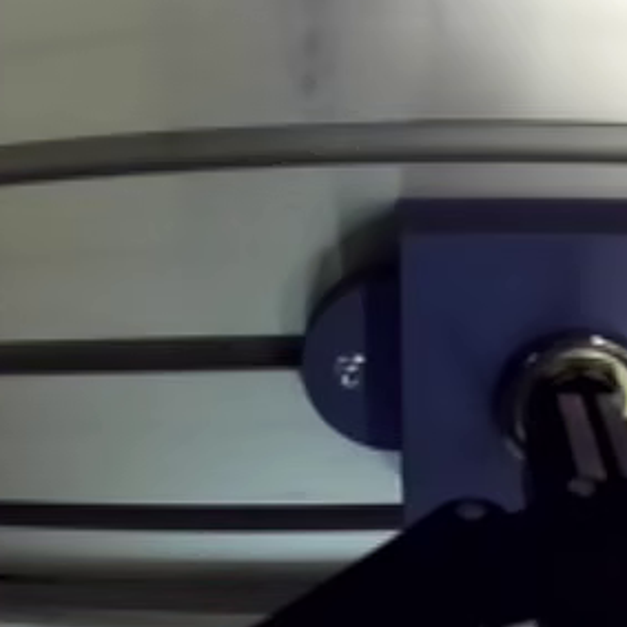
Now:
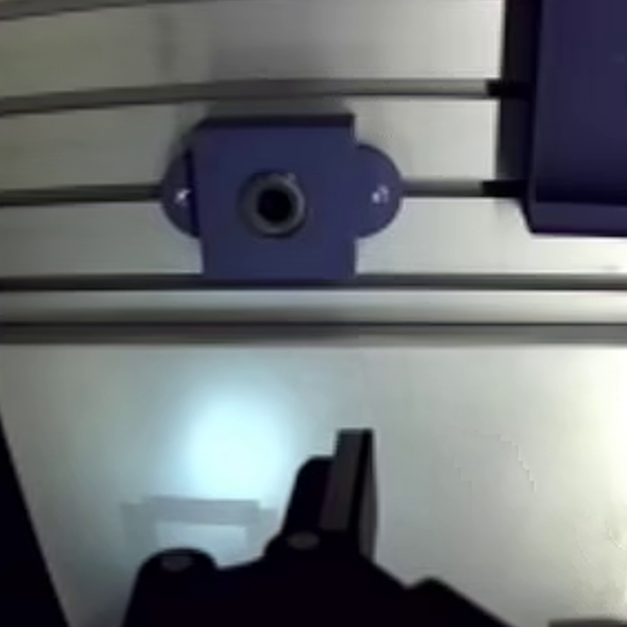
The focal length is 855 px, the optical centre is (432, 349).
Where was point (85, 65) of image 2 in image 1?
[127, 79]
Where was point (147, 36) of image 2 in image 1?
[274, 15]
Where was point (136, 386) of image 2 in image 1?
out of view
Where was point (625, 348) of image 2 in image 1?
out of view
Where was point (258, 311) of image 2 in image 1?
hidden
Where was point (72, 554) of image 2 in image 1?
out of view
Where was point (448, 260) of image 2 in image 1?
out of view
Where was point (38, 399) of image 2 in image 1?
out of view
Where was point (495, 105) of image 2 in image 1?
out of view
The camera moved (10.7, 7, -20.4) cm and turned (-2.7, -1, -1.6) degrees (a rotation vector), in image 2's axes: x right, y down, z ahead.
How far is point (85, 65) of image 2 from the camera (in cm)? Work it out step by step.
In image 1: (127, 79)
Lens distortion: too large to triangulate
Depth: about 37.4 cm
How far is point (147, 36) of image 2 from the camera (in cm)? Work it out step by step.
In image 1: (274, 15)
Lens distortion: too large to triangulate
Depth: about 37.0 cm
